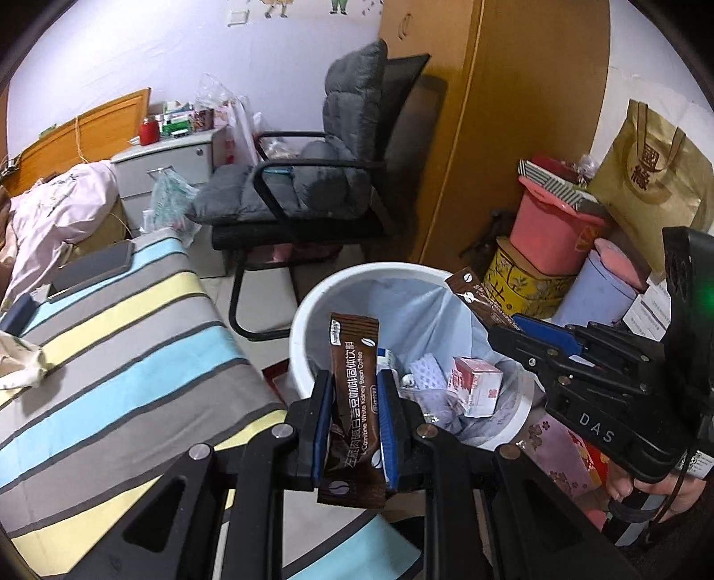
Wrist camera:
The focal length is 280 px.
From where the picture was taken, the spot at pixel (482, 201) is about 63.0 cm away.
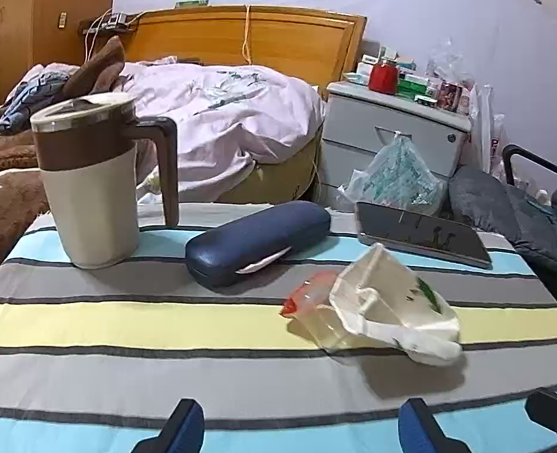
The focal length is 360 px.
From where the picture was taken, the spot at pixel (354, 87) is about 95.9 cm away.
